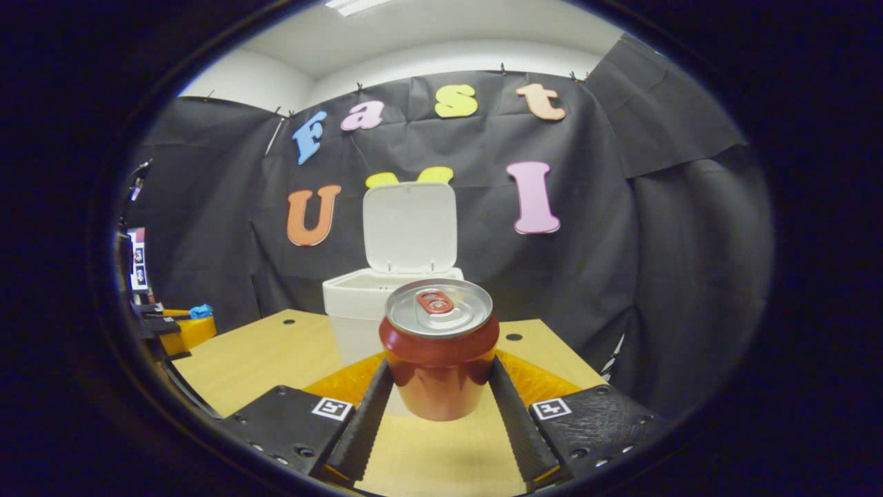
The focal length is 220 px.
The breadth of the lid near (409, 209) is about 0.19 metres.
When the lid near (409, 209) and the can near (439, 326) are compared by distance to the camera, the closer is the can.
Taking depth into account, the can near (439, 326) and the lid near (409, 209) are 0.37 metres apart.
